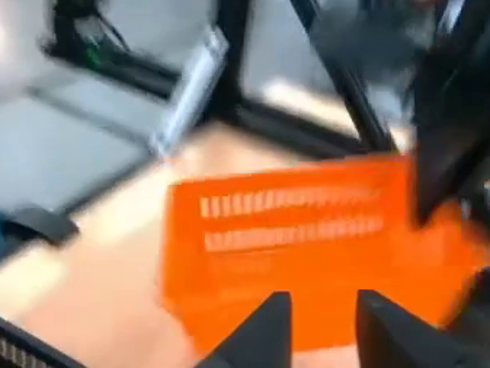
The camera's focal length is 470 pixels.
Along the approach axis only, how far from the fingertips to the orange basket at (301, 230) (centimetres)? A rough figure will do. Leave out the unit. 16
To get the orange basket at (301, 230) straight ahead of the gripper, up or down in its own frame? down
